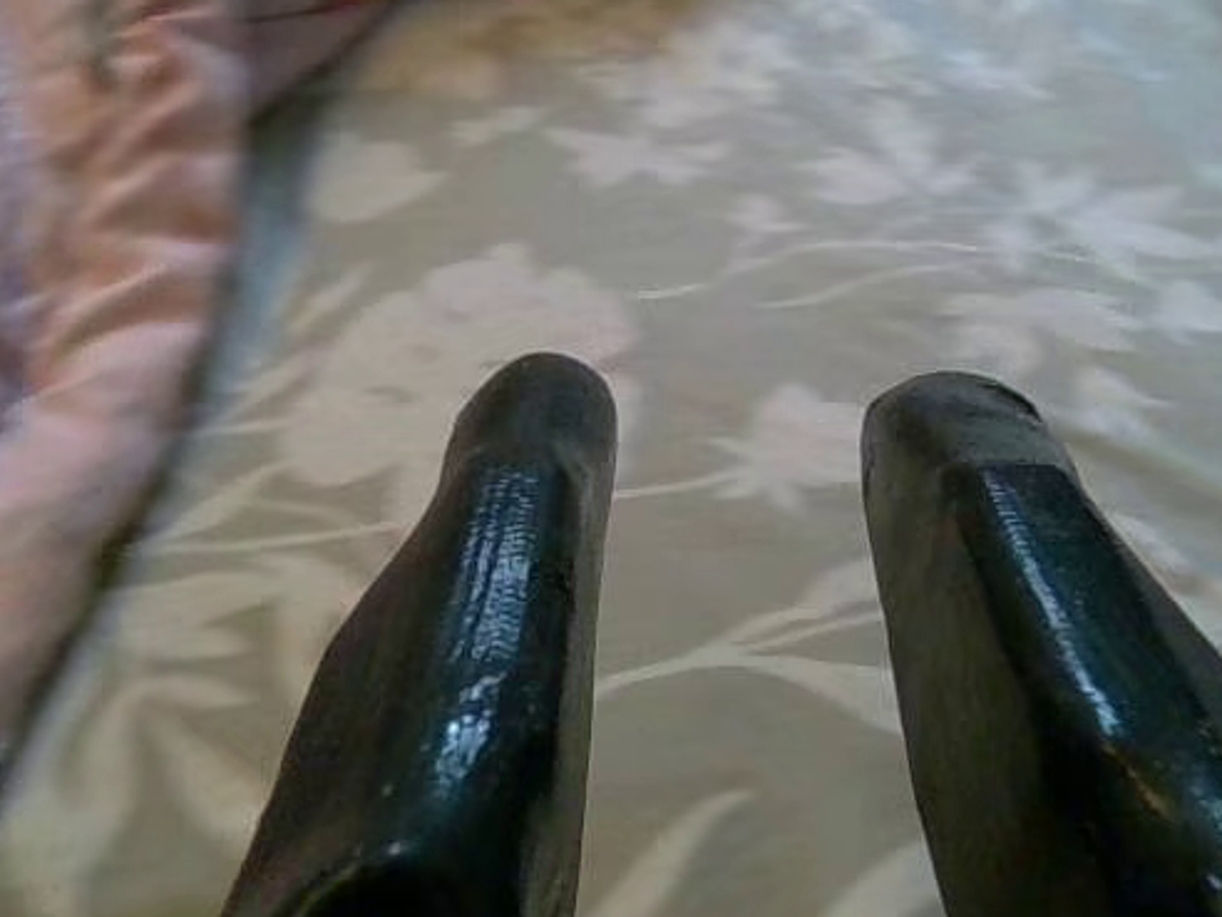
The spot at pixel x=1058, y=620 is 17.4 centimetres above the bed.
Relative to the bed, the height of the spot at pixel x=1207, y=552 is 0.0 centimetres.
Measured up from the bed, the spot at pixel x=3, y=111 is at 4.8 centimetres.
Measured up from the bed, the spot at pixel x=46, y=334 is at 2.4 centimetres.
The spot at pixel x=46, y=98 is 4.9 centimetres above the bed.
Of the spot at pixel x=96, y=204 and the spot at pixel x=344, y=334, the spot at pixel x=96, y=204 is higher.
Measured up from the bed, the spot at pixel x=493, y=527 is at 17.1 centimetres.
